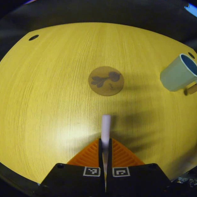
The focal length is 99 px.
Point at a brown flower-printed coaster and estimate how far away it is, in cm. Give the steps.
Position in the image: (106, 81)
Edges: (88, 81), (123, 81)
Span in the image = 123 - 88 = 35 px
Actual span ≈ 7.6 cm
Distance from the camera = focal length · actual span / span in the image = 99 · 7.6 / 35 = 21.5 cm
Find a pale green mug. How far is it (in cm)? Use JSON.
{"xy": [179, 74], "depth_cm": 16.4}
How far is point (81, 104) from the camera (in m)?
0.182
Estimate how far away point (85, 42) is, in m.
0.246
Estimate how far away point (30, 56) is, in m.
0.205
